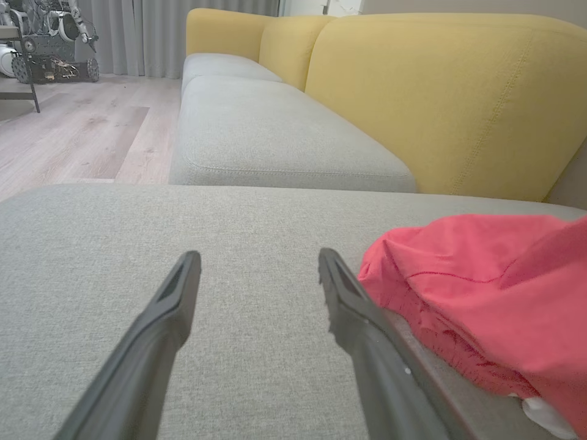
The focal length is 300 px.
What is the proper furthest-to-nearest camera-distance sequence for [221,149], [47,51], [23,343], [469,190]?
[47,51], [469,190], [221,149], [23,343]

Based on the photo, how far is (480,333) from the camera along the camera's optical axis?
0.581ft

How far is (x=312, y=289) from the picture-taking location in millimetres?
270

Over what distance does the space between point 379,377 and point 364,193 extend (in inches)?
17.23

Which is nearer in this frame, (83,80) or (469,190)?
(469,190)

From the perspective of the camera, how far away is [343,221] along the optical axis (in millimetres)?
384

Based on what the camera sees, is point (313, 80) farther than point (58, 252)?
Yes

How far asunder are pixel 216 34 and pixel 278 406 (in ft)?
9.566

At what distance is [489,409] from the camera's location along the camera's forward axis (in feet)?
0.690

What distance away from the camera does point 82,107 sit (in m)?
1.875

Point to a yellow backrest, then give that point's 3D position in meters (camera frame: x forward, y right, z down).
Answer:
[447,91], at (0.729, 0.348, -0.293)

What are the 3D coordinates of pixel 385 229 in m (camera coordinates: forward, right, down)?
(0.381, 0.111, 0.012)

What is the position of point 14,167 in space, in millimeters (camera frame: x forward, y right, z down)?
(1079, -1143, -220)

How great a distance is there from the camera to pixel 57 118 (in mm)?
1630

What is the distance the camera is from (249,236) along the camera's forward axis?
1.064 ft

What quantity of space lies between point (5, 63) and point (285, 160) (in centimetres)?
315.3

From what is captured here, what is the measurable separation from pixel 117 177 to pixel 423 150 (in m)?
1.103

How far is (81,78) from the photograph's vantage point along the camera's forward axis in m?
2.516
